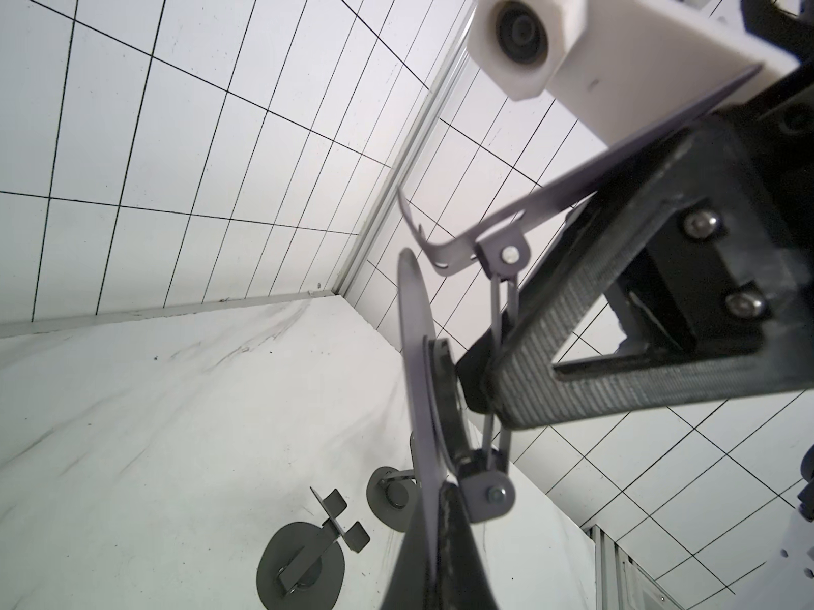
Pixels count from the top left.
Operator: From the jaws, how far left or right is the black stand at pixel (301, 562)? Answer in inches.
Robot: 4.4 in to the left
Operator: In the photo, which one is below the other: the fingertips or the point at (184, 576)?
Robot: the point at (184, 576)
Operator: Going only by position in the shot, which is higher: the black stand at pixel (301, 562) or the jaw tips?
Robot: the jaw tips
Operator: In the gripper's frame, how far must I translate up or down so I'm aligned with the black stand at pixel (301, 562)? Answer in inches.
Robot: 10.0 in down
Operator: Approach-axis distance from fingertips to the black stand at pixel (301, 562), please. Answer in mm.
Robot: 121 mm
